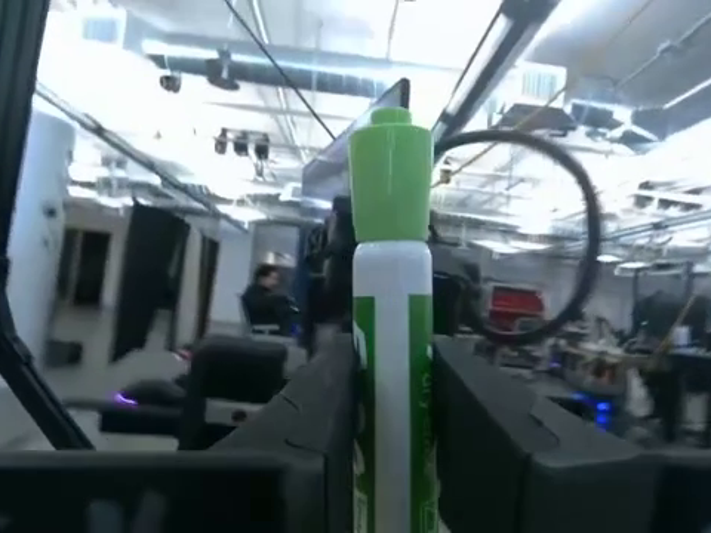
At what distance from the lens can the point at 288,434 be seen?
0.205ft

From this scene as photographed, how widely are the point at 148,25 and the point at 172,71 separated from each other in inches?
12.77

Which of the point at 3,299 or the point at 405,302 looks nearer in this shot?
the point at 405,302

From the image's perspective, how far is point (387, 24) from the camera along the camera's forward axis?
3.139 m

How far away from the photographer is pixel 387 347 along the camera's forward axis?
0.095 m

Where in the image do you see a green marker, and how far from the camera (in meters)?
(391, 296), 0.095 meters

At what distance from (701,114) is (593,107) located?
2.654ft

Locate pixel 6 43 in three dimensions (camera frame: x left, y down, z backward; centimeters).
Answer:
(34.4, -22.0, -46.4)

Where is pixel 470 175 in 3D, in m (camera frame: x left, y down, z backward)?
(-1.118, -0.889, -4.719)

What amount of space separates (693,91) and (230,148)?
391.4 centimetres

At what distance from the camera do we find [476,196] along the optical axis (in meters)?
4.737

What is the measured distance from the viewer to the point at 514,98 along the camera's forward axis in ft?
12.220

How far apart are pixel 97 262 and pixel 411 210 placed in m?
5.027

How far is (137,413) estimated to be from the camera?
804 mm

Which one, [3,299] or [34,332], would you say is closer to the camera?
[3,299]

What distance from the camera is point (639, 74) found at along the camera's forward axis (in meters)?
3.546

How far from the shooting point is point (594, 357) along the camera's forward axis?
461.2 centimetres

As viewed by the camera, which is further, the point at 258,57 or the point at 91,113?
the point at 91,113
